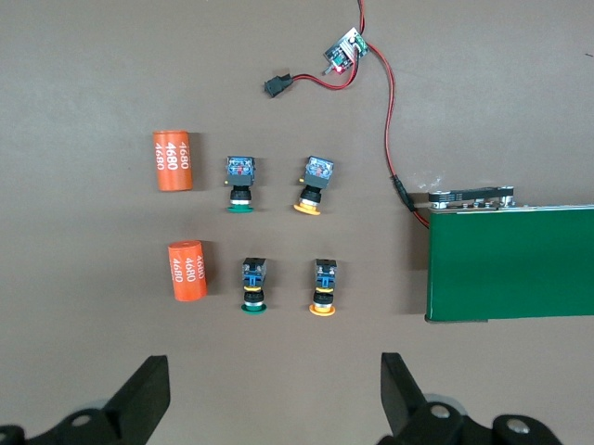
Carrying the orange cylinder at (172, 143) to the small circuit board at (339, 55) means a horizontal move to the right in the frame.
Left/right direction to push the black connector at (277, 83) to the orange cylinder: left.
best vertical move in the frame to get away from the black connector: down
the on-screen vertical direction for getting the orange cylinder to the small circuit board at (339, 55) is up
